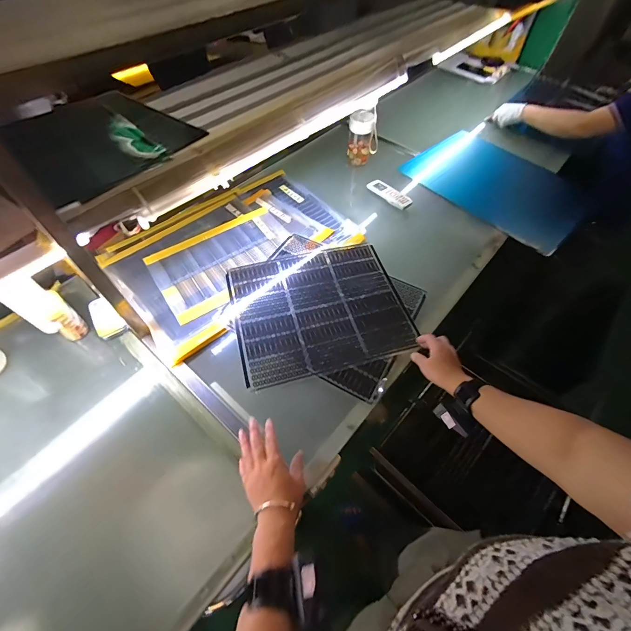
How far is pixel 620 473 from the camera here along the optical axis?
310 mm

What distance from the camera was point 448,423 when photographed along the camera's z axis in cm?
54.8

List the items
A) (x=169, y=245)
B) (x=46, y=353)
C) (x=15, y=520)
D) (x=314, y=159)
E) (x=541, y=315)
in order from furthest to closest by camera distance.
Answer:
(x=541, y=315), (x=314, y=159), (x=169, y=245), (x=46, y=353), (x=15, y=520)

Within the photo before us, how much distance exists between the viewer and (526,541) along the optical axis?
0.252m

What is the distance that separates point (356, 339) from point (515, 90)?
171.7 cm

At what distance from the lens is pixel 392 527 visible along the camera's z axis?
0.985m

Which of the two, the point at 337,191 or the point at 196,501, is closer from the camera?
the point at 196,501

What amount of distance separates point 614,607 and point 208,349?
0.701 meters

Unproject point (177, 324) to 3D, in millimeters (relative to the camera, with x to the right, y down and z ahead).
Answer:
(-321, 21, 754)

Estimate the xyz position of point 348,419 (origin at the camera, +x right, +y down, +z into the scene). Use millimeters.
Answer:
(69, 215, 670)

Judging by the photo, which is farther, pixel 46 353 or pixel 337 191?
pixel 337 191

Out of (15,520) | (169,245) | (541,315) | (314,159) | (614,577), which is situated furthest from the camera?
(541,315)

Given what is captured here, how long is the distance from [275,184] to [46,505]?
38.23 inches

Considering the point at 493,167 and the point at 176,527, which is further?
the point at 493,167

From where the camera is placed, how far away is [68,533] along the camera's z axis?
1.900ft

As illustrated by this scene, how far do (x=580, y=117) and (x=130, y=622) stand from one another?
1.952 m

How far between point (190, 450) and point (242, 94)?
0.961 m

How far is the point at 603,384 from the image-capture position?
1.463 m

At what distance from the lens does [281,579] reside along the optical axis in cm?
36.8

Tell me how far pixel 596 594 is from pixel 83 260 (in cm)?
70.1

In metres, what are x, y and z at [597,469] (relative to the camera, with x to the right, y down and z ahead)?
(0.286, 0.156, 0.329)

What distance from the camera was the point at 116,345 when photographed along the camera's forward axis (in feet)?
2.409

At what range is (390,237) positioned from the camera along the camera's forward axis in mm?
1052
